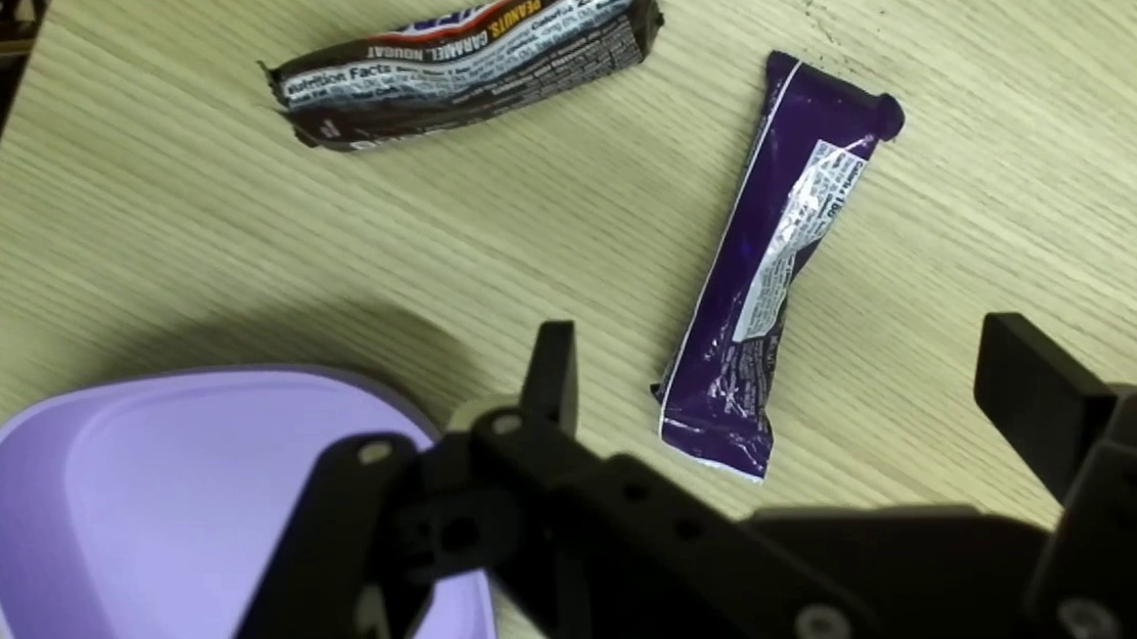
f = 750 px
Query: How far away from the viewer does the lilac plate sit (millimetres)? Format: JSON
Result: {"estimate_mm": 298}
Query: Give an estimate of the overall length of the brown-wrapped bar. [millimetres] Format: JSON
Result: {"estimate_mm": 121}
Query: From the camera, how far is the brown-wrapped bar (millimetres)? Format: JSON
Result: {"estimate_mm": 235}
